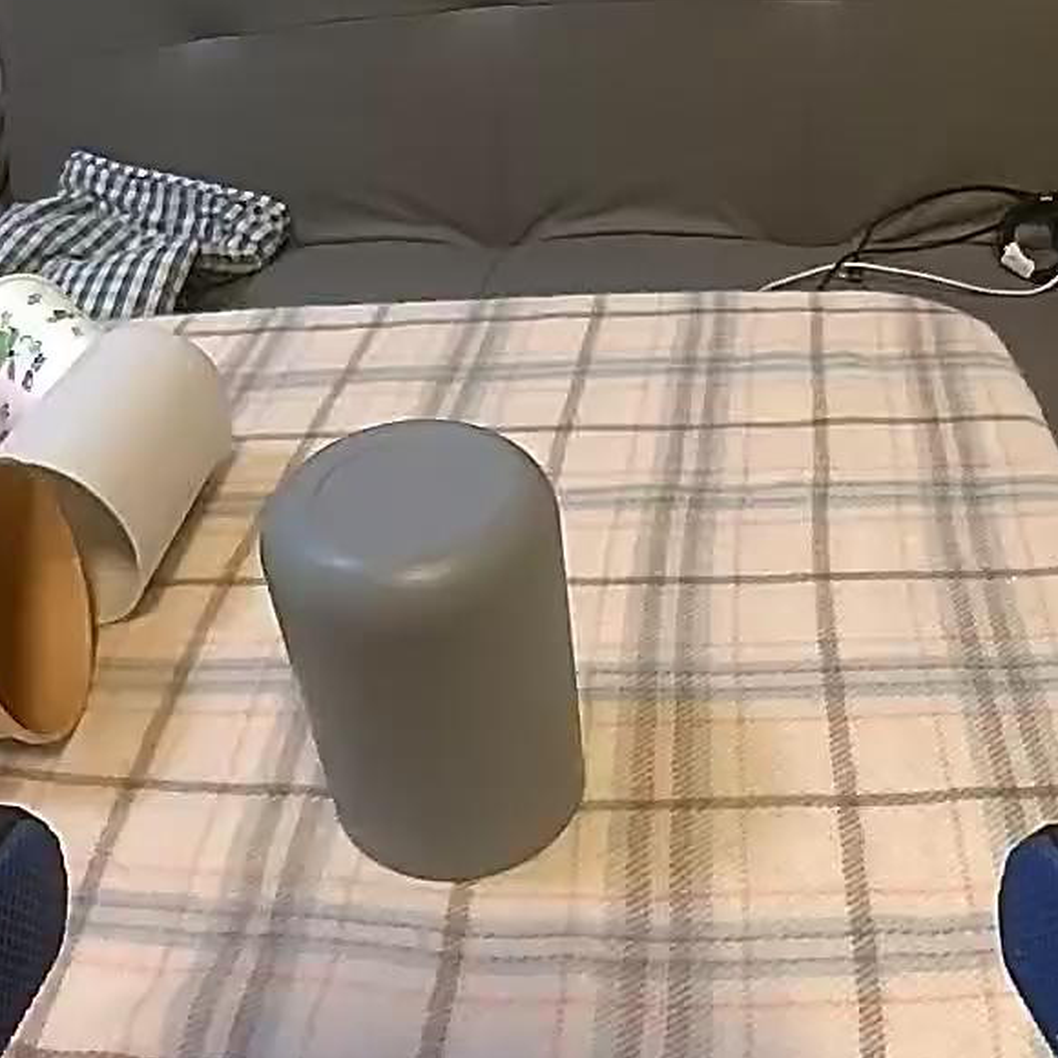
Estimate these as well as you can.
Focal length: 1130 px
distance from camera to the light grey cup (cm) ... 23.3
the light grey cup aperture needed (cm) ... 6.3
